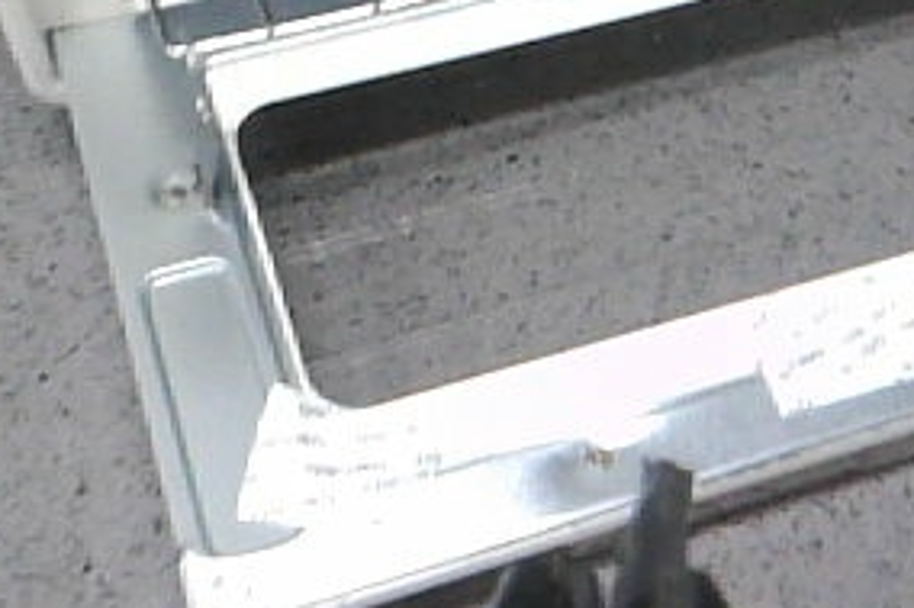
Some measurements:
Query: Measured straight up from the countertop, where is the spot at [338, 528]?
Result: 1.4 in
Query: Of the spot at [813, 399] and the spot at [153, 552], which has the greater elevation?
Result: The spot at [813, 399]
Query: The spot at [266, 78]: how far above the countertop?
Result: 1.5 in
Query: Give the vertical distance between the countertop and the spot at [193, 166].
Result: 1.5 in
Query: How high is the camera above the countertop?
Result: 12.2 in
